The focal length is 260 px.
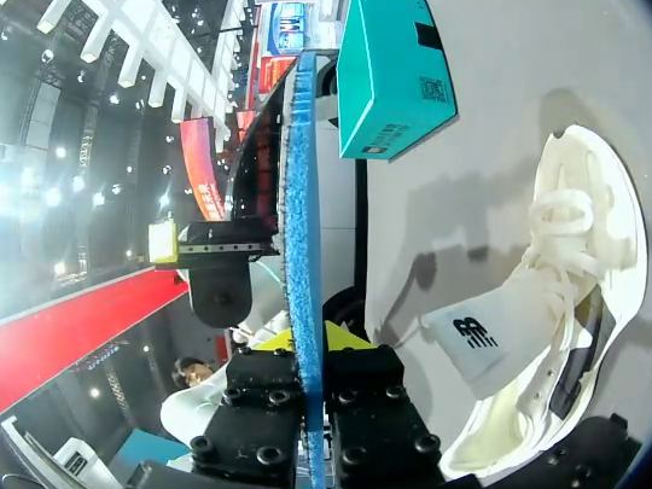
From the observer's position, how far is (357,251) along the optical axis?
8.793ft

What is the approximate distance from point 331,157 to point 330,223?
688 mm

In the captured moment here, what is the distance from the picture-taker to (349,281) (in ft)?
8.875

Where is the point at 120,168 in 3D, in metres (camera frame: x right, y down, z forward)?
(-4.297, -1.536, 3.904)

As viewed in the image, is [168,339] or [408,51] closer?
[408,51]

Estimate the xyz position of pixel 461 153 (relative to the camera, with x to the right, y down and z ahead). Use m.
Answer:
(0.207, -0.134, 0.332)

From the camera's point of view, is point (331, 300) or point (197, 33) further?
point (197, 33)

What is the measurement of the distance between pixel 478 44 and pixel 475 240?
0.281 m

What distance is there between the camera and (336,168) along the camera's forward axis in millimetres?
2556

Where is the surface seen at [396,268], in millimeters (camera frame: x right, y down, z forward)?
(185, 64, 655)

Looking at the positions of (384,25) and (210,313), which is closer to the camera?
(210,313)

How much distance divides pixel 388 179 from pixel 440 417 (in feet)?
2.001

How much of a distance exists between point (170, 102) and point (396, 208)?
22.292 ft

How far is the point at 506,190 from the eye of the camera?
0.801 feet

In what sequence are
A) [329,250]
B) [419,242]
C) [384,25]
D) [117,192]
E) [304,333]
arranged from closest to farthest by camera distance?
1. [304,333]
2. [384,25]
3. [419,242]
4. [329,250]
5. [117,192]

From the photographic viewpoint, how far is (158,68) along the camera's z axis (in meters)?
4.104

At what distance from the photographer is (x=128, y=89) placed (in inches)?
142.58

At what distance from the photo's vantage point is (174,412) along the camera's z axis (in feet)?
1.228

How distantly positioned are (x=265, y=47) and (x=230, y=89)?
5.003 feet

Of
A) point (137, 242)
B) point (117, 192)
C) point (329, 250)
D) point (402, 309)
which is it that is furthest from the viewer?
point (137, 242)

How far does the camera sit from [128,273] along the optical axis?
4266mm

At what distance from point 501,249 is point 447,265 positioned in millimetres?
140

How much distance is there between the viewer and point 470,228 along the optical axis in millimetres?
330
